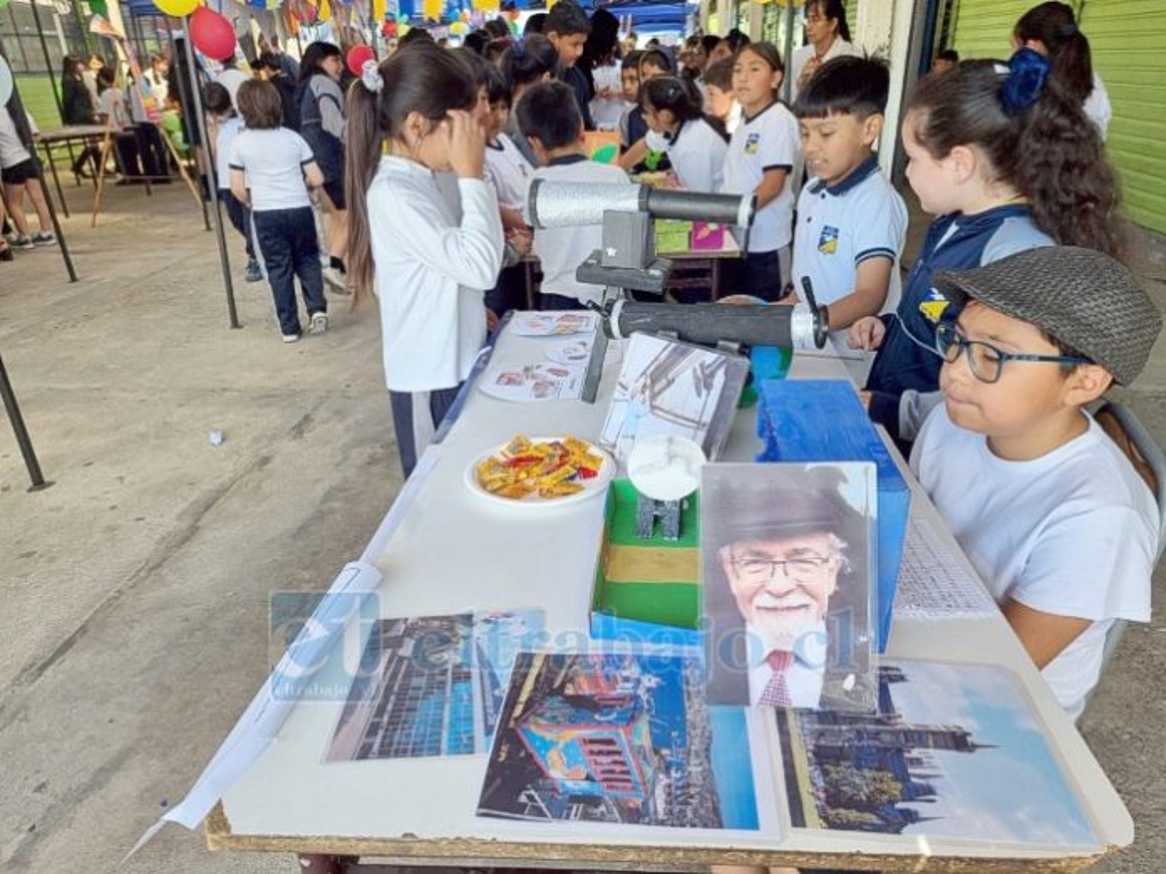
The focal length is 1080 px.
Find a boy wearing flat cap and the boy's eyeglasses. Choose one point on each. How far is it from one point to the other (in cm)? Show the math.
Boy wearing flat cap: pixel (1046, 451), depth ≈ 130.0 cm
Boy's eyeglasses: pixel (987, 354), depth ≈ 124.3 cm
Difference across the image ≈ 14.5 cm
Depth difference = 130.0 − 124.3 = 5.7 cm
Total distance = √(difference across the image² + depth difference²) = √(14.5² + 5.7²) = 15.6 cm
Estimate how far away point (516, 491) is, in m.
1.472
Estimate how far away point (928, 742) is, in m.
1.010
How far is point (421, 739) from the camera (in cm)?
103.6
